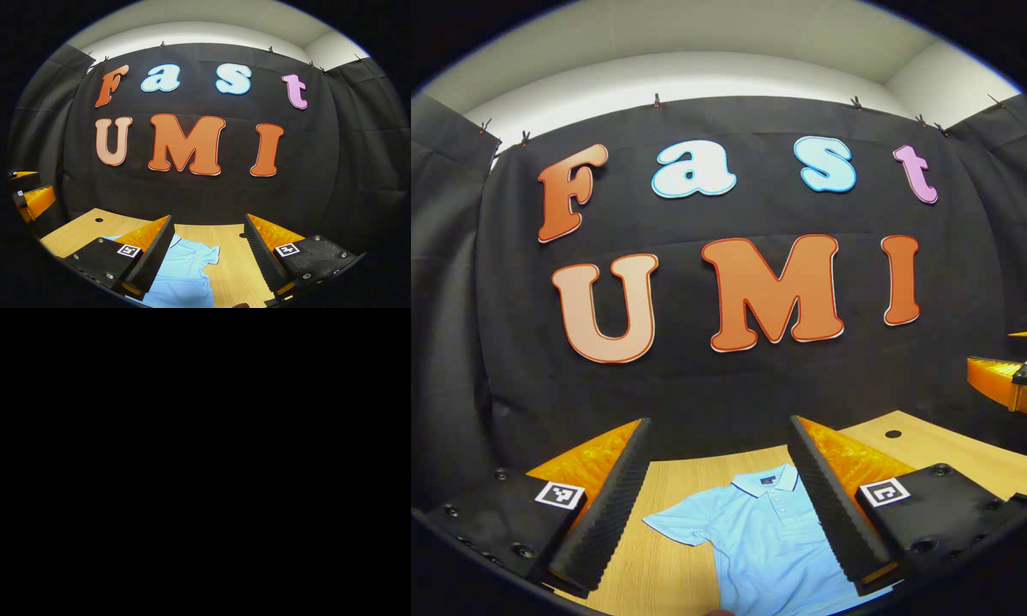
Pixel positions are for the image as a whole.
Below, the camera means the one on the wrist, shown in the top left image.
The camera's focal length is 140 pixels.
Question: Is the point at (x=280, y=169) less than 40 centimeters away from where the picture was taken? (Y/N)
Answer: N

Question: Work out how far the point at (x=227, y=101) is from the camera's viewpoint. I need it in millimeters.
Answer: ~631 millimeters

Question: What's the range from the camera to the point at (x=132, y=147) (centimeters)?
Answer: ~61.1 centimeters

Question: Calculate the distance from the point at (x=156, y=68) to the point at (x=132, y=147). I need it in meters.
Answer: ~0.531 meters

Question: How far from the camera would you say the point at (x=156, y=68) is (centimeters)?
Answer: ~62.4 centimeters

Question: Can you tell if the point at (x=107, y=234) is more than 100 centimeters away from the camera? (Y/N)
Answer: N

